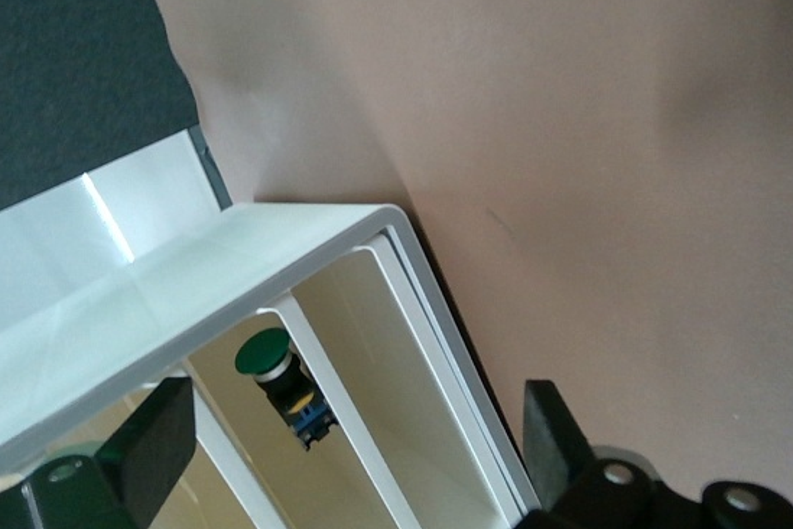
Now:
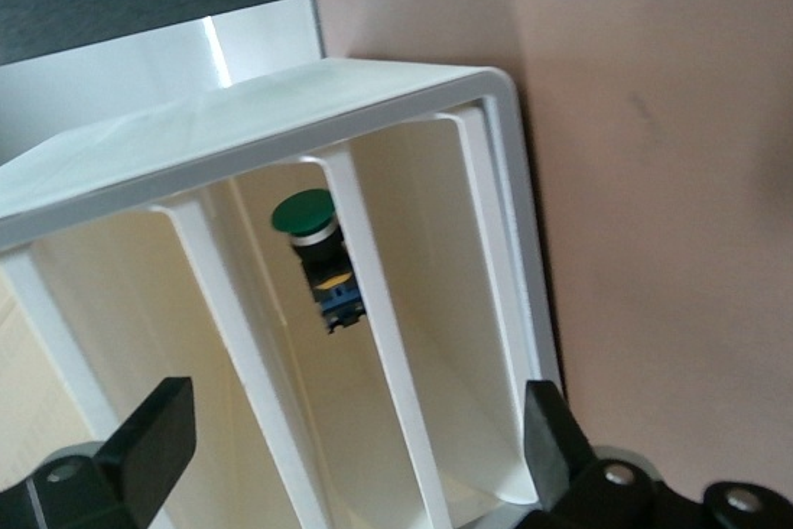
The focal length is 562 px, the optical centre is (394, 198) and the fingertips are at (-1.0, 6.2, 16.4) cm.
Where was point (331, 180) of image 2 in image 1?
[285, 321]
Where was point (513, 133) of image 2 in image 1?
[415, 249]
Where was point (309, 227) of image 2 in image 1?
[270, 364]
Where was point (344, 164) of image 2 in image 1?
[293, 305]
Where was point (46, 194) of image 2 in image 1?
[52, 400]
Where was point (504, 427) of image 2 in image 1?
[473, 485]
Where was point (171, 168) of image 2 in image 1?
[161, 347]
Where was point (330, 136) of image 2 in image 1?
[279, 288]
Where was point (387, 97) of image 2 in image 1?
[316, 246]
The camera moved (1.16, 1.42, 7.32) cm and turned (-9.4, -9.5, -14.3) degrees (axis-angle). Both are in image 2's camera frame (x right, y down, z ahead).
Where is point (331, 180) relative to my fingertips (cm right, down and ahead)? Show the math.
Same point in image 1: (285, 321)
Lens distortion: small
Corrected for the turn = (285, 321) rotated by (9.4, 9.5, 14.3) degrees = (365, 208)
Disparity in x = 365 - 331 = 34 px
Pixels from centre = 365 - 394 = -29 px
Depth = (focal length * move right - pixels from centre * move ahead) / disparity = (562 * 1.16 - (-29) * 7.32) / 34 = (651.92 - (-212.28)) / 34 = 864.2 / 34 = 25.4 cm
Right of the camera = (x - centre x) * depth / focal length = (331 - 394) * 25.4 / 562 = -2.8 cm
Down from the camera = (y - centre y) * depth / focal length = (180 - 198) * 25.4 / 562 = -0.8 cm
From the fingertips = (right, down, depth) - fingertips = (-2.8, -0.8, 25.4) - (-1.0, 6.2, 16.4) = (-1.8, -7.0, 9.0) cm
If I closed now, would that point be between the fingertips? no
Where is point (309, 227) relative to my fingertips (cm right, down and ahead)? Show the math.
Same point in image 1: (270, 364)
Lens distortion: small
Corrected for the turn = (270, 364) rotated by (9.4, 9.5, 14.3) degrees = (343, 243)
Disparity in x = 343 - 309 = 34 px
Pixels from centre = 343 - 394 = -51 px
Depth = (focal length * move right - pixels from centre * move ahead) / disparity = (562 * 1.16 - (-51) * 7.32) / 34 = (651.92 - (-373.32)) / 34 = 1025.24 / 34 = 30.2 cm
Right of the camera = (x - centre x) * depth / focal length = (309 - 394) * 30.2 / 562 = -4.6 cm
Down from the camera = (y - centre y) * depth / focal length = (227 - 198) * 30.2 / 562 = 1.6 cm
From the fingertips = (right, down, depth) - fingertips = (-4.6, 1.6, 30.2) - (-1.0, 6.2, 16.4) = (-3.6, -4.6, 13.8) cm
If I closed now, would that point be between the fingertips? no
